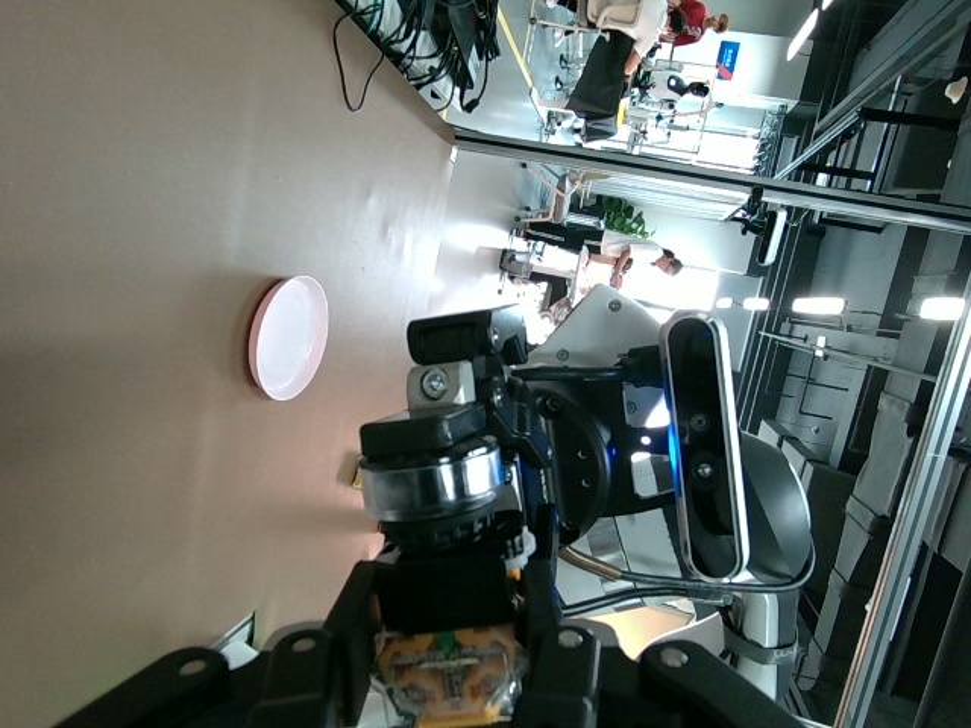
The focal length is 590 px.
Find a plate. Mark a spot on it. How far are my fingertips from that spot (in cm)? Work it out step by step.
Where the fingertips would meet: pixel (453, 592), depth ≈ 16.4 cm
Plate: pixel (289, 334), depth ≈ 88.8 cm
Forward = object depth − fingertip depth = 88.8 − 16.4 = 72.4 cm
Right of the fingertips ≈ -29.4 cm
Down from the fingertips ≈ -11.7 cm
Total distance = √(forward² + right² + down²) = √(72.4² + (-29.4)² + (-11.7)²) = 79.0 cm
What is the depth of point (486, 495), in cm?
14.7
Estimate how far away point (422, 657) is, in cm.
13.5
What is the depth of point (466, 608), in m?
0.14
